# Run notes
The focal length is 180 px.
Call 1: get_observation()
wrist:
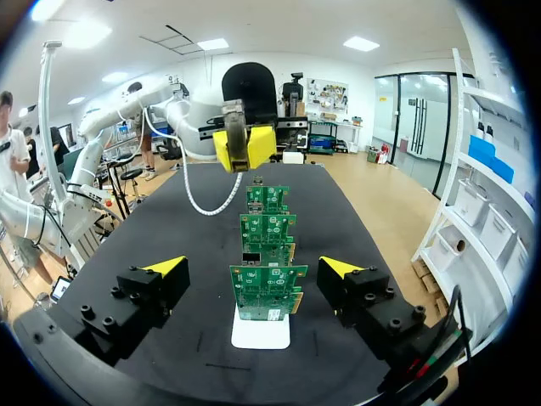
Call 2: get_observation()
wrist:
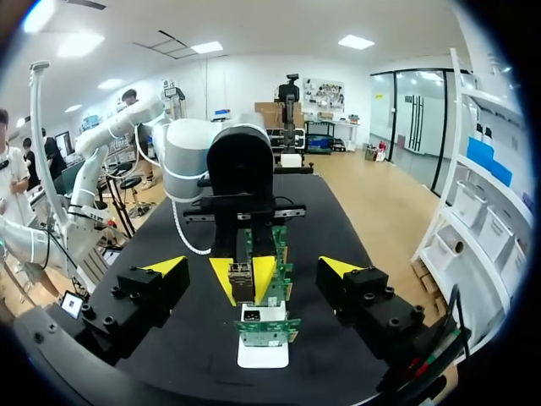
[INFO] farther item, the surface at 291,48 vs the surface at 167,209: surface at 291,48
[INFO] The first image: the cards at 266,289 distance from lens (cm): 15.8
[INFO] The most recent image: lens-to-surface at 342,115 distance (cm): 377.5
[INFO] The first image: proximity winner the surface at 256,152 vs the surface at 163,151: surface at 256,152
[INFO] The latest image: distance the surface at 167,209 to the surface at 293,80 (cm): 231.1
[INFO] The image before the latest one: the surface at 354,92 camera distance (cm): 350.6
